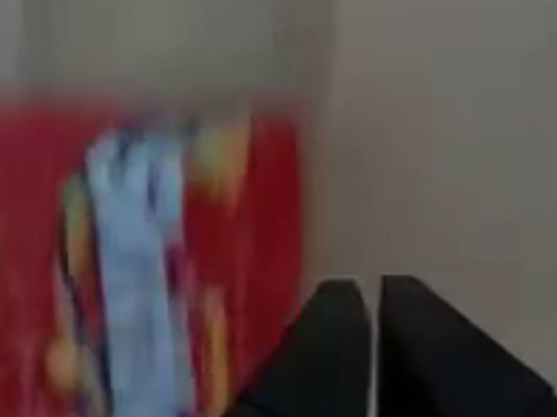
Taking depth into account, what's the distance between the spot at (x=44, y=202) and the red candy packet near (x=75, y=299)? Answer in centimetres. Digits only. 1.5
The red candy packet near (x=75, y=299) is how far from the camera? Answer in centimetres. Digits only. 13.8
Estimate the real-world distance between the spot at (x=103, y=279) and the spot at (x=32, y=415). Answer in centimetres. Digits only. 2.4
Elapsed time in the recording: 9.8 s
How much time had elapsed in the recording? 9.8 s
The spot at (x=208, y=199): how much farther than the spot at (x=470, y=367)? Answer in centimetres. Digits only. 5.7
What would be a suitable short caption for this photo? Blurry view from a robot gripper
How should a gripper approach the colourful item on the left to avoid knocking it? Slowly and gently
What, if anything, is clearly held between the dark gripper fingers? Nothing visible
